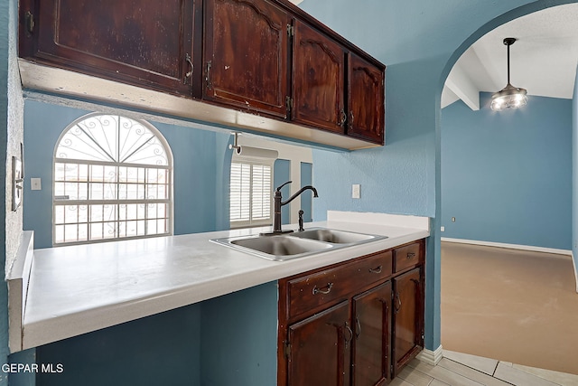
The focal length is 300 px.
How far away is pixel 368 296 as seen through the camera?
152 cm

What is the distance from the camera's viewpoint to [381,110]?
234cm

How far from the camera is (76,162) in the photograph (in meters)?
4.27

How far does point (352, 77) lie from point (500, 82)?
17.8 ft

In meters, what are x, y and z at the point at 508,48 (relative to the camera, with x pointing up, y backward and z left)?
(1.96, -4.08, -2.98)

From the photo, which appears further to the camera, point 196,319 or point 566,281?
point 566,281

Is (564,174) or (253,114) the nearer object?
(253,114)

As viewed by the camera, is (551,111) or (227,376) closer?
(227,376)

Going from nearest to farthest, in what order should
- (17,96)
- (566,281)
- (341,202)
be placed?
(17,96) → (341,202) → (566,281)

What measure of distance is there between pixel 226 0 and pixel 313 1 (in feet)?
6.60

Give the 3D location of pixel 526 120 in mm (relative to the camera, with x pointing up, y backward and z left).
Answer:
(1479, -6164, -4871)

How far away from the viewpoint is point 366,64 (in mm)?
2135

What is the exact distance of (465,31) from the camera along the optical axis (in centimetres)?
205

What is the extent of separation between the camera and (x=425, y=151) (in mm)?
2186

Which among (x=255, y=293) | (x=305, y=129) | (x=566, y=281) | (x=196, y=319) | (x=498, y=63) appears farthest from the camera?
(x=498, y=63)

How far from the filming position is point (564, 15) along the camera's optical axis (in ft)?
9.75

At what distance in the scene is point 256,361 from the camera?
44.6 inches

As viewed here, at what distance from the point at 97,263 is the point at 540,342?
3.16 m

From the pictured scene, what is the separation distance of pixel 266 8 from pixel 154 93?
71 cm

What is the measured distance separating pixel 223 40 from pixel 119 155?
13.6 feet

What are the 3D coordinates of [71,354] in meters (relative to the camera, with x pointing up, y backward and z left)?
(-0.60, -1.11, 0.80)

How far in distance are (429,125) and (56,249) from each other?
230cm

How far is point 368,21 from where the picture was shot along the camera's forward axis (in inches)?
99.0
